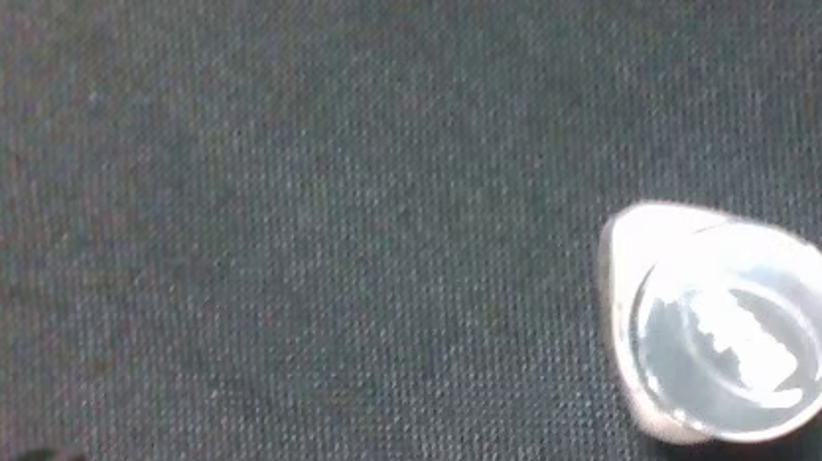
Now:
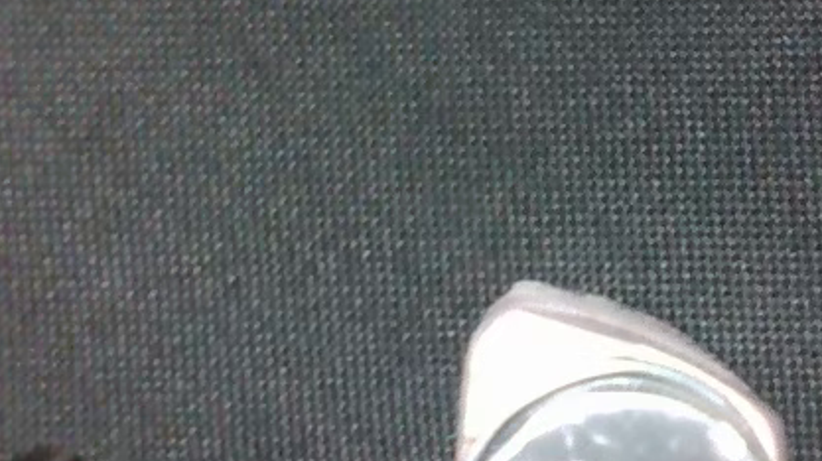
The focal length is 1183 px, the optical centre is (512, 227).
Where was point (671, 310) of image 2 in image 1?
hidden
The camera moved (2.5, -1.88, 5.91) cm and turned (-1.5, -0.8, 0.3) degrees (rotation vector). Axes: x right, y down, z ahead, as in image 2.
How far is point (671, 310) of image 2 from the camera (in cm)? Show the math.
Match in image 1: hidden, so can't triangulate
Depth by eye ≈ 18.8 cm
